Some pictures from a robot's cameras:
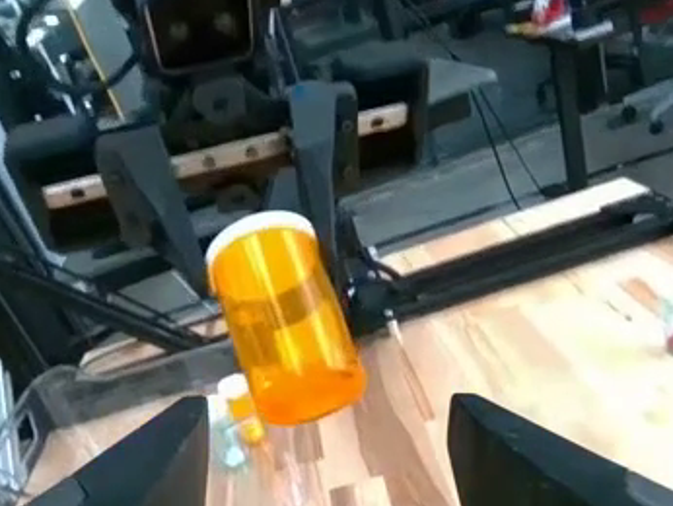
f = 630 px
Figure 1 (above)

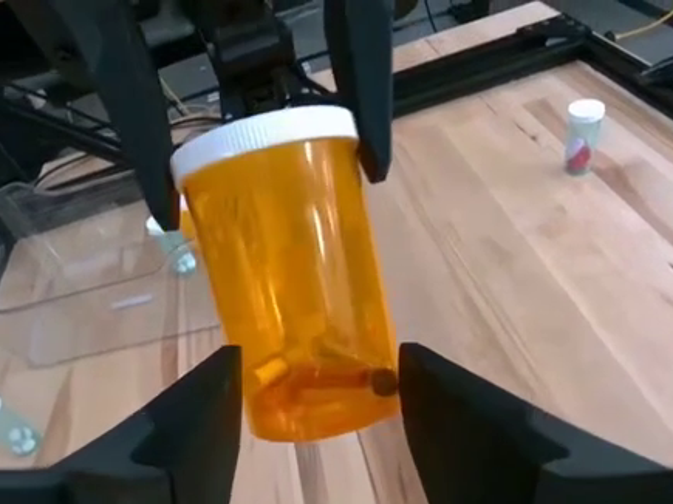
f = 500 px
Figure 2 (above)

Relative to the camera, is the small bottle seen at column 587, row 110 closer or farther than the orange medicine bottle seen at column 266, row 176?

farther

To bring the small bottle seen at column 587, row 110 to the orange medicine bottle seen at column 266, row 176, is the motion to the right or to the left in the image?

left

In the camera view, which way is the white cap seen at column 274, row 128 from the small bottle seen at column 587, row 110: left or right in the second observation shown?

left

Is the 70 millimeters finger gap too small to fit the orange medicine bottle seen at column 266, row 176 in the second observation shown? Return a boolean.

false

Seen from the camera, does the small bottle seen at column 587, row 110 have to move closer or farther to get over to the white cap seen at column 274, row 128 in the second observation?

closer

